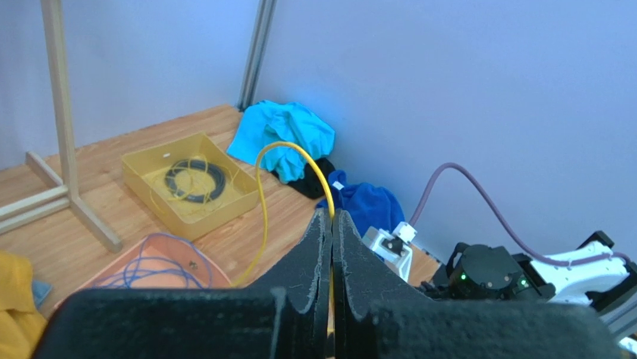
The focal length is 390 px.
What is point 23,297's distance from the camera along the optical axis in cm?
50.3

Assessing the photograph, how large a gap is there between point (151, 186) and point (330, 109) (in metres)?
0.442

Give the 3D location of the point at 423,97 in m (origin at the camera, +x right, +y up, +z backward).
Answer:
(0.223, 0.172, -0.802)

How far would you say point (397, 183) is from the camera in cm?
91.4

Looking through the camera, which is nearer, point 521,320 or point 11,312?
point 521,320

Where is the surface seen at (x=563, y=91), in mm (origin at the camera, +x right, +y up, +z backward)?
(429, 153, -650)

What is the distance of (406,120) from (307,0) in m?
0.361

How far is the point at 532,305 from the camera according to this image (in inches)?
1.25

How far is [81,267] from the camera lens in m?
0.617

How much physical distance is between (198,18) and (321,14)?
0.269m

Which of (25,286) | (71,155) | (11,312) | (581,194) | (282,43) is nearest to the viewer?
(11,312)

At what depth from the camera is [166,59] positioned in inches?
32.87

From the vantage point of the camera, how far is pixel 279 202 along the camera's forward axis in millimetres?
858

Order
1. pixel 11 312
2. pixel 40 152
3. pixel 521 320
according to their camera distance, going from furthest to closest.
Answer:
pixel 40 152 > pixel 11 312 > pixel 521 320

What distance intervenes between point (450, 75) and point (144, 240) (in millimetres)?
640

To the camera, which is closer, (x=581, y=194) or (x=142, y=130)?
(x=581, y=194)

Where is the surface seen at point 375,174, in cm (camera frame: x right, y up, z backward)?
(14.1, 1.4, -94.1)

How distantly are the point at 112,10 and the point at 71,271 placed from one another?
0.445 meters

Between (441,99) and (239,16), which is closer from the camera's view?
(441,99)

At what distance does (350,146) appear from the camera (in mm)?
958

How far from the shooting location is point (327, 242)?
10.7 cm

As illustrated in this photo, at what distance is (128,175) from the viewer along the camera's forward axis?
743 mm

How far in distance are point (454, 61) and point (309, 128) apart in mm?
348
